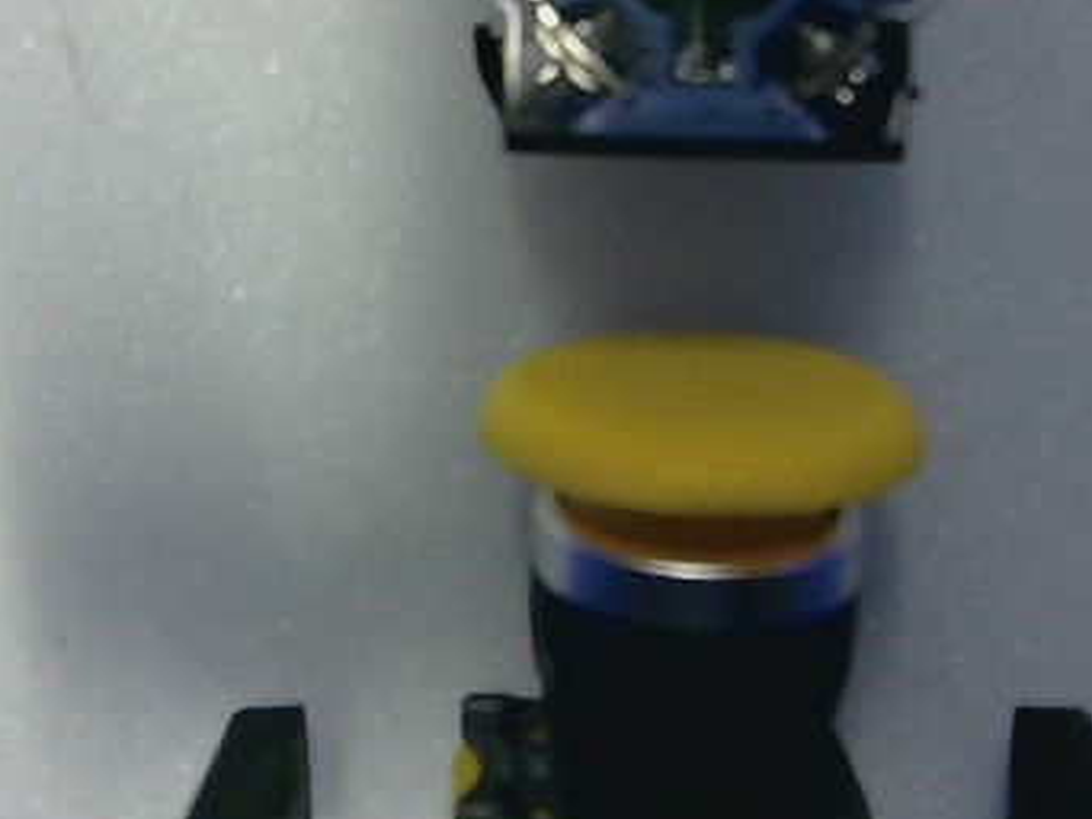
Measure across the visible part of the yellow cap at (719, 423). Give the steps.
True span: about 3.8 cm
Edges: (481, 423), (917, 423)
Span in the image = 917 - 481 = 436 px
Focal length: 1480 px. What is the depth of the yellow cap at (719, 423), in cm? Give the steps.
Distance = focal length * true span / span in the image = 1480 * 3.8 / 436 = 12.9 cm
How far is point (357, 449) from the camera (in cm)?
15.2
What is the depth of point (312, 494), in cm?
15.2
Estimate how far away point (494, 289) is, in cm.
14.9
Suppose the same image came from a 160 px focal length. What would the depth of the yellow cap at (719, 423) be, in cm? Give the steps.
Distance = focal length * true span / span in the image = 160 * 3.8 / 436 = 1.4 cm
